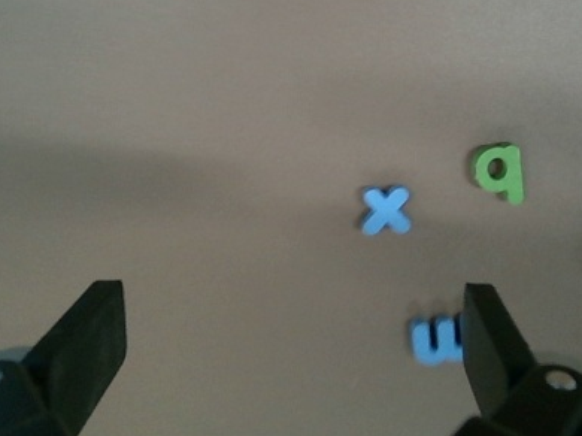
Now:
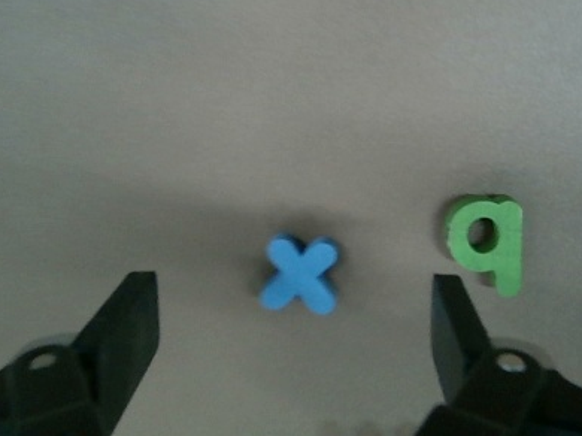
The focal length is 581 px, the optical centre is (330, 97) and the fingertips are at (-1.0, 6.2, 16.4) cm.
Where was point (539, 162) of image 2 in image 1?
[525, 117]
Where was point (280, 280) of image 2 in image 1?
[374, 216]
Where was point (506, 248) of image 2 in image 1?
[512, 175]
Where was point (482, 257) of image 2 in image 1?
[498, 182]
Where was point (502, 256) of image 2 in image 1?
[510, 180]
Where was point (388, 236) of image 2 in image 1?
[437, 176]
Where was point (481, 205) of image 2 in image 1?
[493, 150]
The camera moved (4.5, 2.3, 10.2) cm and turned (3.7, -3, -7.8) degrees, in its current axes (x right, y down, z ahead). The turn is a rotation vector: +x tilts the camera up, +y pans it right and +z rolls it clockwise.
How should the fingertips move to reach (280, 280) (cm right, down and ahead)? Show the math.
In image 1: (374, 216)
Lens distortion: small
Without the rotation = (374, 216) rotated by (-3.7, 3, 7.8) degrees = (386, 263)
Shift in x = 386 - 280 = 106 px
Pixels from centre = 386 - 330 = 56 px
Depth = (focal length * move right - pixels from centre * move ahead) / shift = (581 * 4.5 - 56 * 10.2) / 106 = (2614.5 - 571.2) / 106 = 2043.3 / 106 = 19.3 cm
Right of the camera = (x - centre x) * depth / focal length = (280 - 330) * 19.3 / 581 = -1.7 cm
Down from the camera = (y - centre y) * depth / focal length = (280 - 97) * 19.3 / 581 = 6.1 cm
Offset = (right, down, depth) - fingertips = (-1.7, 6.1, 19.3) - (-1.0, 6.2, 16.4) = (-0.7, -0.1, 2.9) cm
Between the fingers? no
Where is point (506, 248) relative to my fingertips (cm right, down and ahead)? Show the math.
In image 1: (512, 175)
Lens distortion: small, but the parallax is too slight for a reliable depth
Estimated depth ~ 18.5 cm
Right of the camera = (x - centre x) * depth / focal length = (506 - 330) * 18.5 / 581 = 5.6 cm
Down from the camera = (y - centre y) * depth / focal length = (248 - 97) * 18.5 / 581 = 4.8 cm
Offset = (right, down, depth) - fingertips = (5.6, 4.8, 18.5) - (-1.0, 6.2, 16.4) = (6.6, -1.4, 2.1) cm
Between the fingers? no
